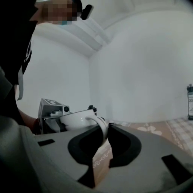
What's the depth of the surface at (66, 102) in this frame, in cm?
64.1cm

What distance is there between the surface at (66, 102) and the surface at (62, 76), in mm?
321mm

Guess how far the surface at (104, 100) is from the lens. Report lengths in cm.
70.5cm

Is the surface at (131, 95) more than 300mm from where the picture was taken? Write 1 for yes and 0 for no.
1

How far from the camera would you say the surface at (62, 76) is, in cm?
63.6cm

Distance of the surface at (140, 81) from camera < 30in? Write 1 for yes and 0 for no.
1

